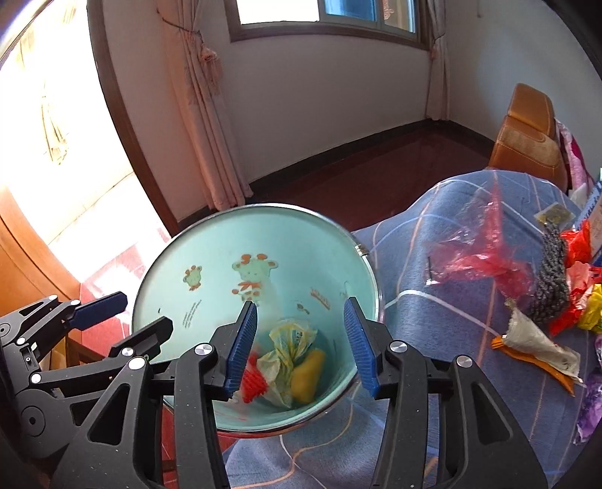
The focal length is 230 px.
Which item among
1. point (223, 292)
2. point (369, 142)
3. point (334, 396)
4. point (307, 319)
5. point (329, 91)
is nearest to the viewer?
point (334, 396)

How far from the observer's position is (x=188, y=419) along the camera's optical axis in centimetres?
4.5

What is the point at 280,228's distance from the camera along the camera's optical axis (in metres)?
0.260

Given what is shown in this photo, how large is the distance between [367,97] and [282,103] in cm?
69.0

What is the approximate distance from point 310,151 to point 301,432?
4.559 feet

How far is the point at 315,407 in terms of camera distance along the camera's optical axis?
11.8 centimetres

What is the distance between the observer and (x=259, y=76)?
862mm

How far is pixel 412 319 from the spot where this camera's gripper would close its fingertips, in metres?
0.079

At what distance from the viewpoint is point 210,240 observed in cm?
25.7

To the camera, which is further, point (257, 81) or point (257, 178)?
point (257, 178)

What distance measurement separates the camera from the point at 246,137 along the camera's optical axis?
3.384 feet

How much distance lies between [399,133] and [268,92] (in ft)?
4.313

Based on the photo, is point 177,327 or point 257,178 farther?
point 257,178

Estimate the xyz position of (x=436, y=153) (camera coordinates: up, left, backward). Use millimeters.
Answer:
(790, -1171, -1598)

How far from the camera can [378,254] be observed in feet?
0.866

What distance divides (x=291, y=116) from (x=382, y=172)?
70.2 centimetres

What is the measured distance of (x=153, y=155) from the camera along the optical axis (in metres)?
0.792

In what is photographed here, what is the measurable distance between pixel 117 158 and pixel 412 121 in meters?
3.075

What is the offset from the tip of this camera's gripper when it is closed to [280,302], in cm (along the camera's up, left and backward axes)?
(-5.5, 2.9, -24.0)

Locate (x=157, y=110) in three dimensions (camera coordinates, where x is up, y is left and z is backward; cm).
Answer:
(54.1, 55.6, -67.9)

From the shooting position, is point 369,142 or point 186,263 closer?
point 186,263

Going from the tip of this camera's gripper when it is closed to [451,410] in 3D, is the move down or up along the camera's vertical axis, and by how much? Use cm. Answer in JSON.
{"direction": "down", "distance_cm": 1.7}

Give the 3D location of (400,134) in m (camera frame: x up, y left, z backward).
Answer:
(0.991, -0.904, -1.731)

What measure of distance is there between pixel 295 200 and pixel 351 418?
46.78 inches

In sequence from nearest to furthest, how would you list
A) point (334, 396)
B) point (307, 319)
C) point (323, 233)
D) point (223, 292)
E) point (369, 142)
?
1. point (334, 396)
2. point (323, 233)
3. point (223, 292)
4. point (307, 319)
5. point (369, 142)

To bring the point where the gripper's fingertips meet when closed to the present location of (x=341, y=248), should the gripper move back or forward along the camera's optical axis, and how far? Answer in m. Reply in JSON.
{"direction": "forward", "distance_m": 0.087}

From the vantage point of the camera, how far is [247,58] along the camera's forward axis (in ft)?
2.522
